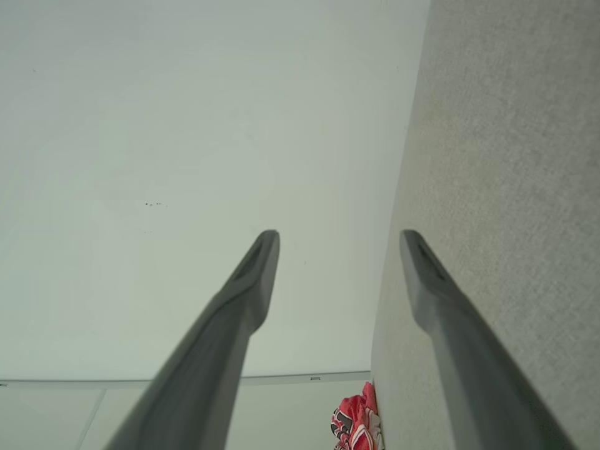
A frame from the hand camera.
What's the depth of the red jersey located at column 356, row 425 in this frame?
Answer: Roughly 22.1 inches
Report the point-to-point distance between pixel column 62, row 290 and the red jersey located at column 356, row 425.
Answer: Roughly 35.3 inches
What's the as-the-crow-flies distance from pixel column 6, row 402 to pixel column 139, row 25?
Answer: Roughly 50.4 inches
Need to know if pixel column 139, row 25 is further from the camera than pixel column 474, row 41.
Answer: Yes
